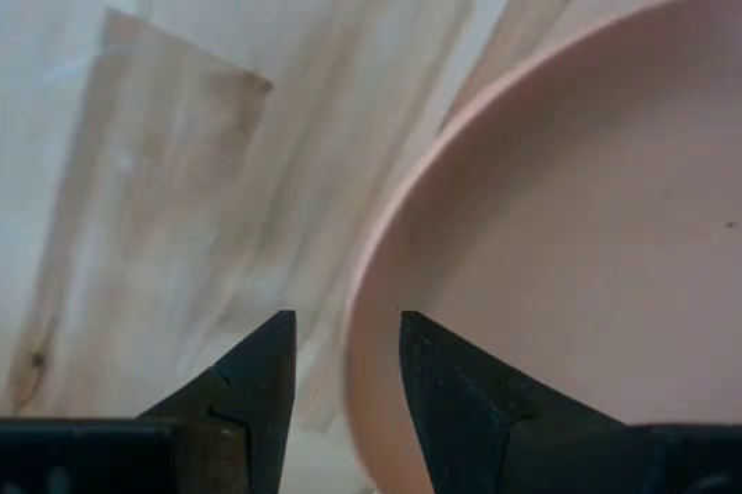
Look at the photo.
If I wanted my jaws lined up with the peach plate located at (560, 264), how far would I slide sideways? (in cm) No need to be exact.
7 to the right

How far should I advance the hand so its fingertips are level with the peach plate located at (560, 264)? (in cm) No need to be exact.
3

